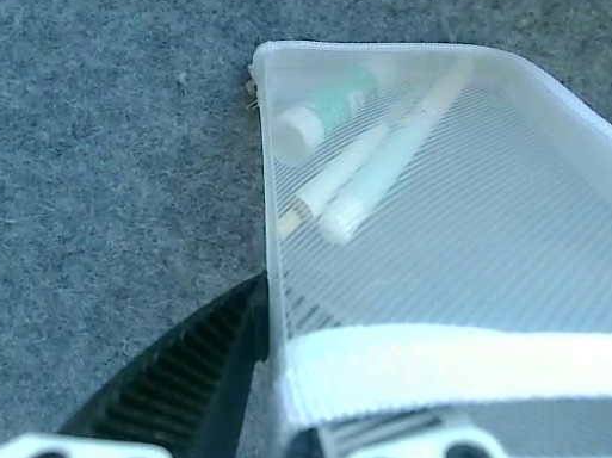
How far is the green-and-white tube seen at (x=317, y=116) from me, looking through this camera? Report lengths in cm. The green-and-white tube seen at (x=317, y=116) lies at roughly 24.5 centimeters from the camera.
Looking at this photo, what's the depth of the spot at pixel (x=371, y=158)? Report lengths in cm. The spot at pixel (x=371, y=158) has a depth from the camera of 24.3 centimeters.
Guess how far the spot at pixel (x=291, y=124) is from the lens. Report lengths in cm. In camera coordinates, the spot at pixel (x=291, y=124) has a depth of 24.3 centimeters.
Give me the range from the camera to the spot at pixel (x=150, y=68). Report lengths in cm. From the viewpoint of this photo, the spot at pixel (x=150, y=68) is 25.8 centimeters away.
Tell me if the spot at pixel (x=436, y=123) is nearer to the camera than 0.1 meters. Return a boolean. False
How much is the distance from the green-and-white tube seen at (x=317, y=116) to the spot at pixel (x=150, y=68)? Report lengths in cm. The distance of the green-and-white tube seen at (x=317, y=116) from the spot at pixel (x=150, y=68) is about 8.6 centimeters.
